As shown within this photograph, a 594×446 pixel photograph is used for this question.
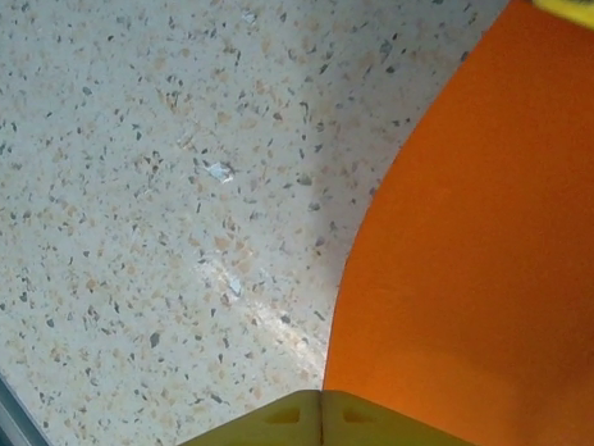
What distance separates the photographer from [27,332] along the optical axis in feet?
0.623

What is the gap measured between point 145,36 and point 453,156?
11.2cm

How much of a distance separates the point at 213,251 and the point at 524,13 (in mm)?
104

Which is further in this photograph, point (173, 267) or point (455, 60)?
point (173, 267)

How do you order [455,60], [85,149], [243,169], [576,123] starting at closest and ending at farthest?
[576,123] → [455,60] → [243,169] → [85,149]

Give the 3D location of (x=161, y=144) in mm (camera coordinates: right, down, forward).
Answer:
(-44, -25, 164)

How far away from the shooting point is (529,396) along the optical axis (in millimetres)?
106

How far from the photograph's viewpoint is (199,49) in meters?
0.158

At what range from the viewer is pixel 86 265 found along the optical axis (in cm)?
17.7

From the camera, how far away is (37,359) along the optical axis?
7.37 inches

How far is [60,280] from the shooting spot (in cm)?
18.3

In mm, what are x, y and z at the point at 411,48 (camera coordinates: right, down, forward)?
(30, -46, 130)

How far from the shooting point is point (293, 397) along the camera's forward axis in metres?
0.086

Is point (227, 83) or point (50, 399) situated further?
point (50, 399)

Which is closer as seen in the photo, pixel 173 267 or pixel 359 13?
pixel 359 13

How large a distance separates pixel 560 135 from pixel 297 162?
0.224 feet

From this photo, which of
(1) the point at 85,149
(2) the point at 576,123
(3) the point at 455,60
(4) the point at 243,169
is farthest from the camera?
(1) the point at 85,149

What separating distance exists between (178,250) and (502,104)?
0.341 feet

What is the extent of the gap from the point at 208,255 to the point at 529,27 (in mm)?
106

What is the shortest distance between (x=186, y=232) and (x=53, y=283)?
0.062 metres

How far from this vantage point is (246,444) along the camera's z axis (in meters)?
0.071

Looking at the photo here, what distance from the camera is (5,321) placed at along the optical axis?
0.640 ft

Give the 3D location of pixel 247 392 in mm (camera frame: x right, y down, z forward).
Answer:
(-15, 51, 149)
